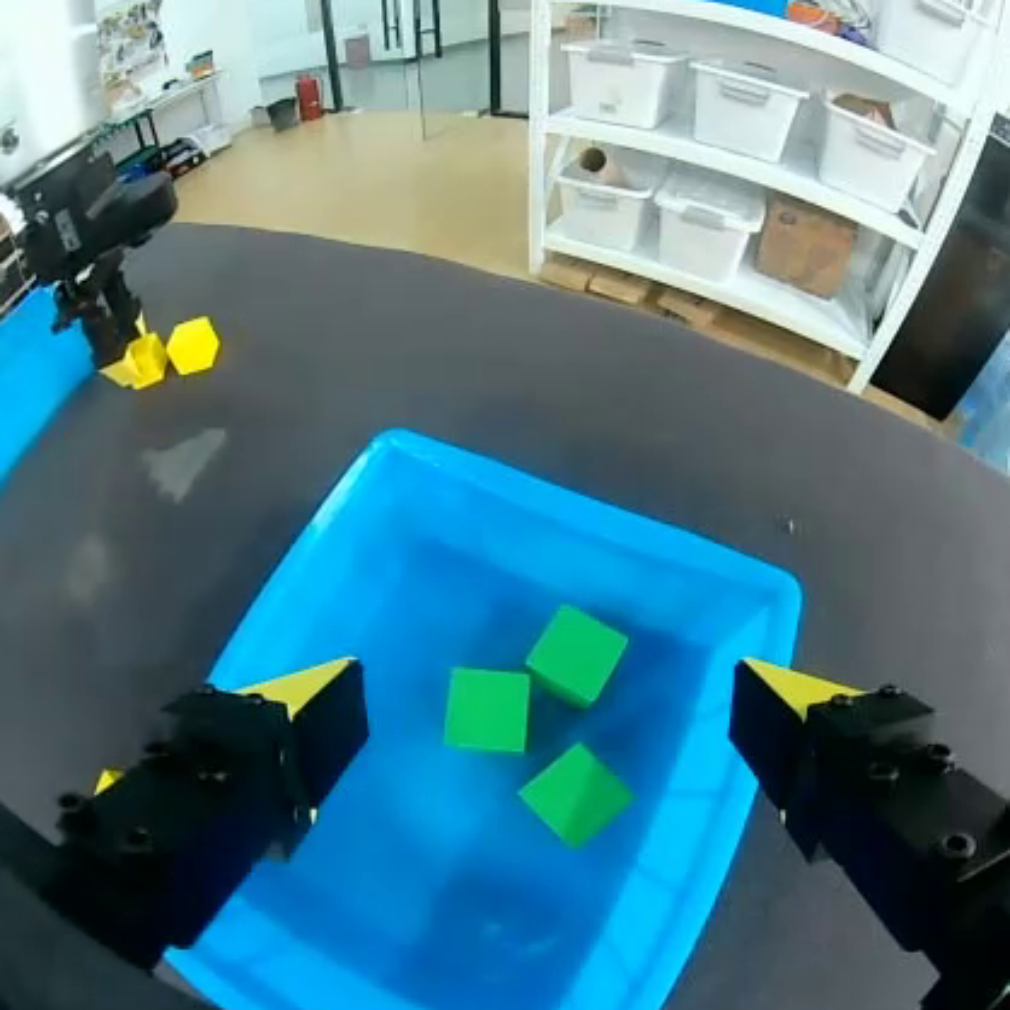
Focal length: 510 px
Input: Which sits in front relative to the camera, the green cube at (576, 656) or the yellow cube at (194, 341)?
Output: the green cube
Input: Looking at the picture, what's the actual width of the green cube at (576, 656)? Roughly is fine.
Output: 3 centimeters
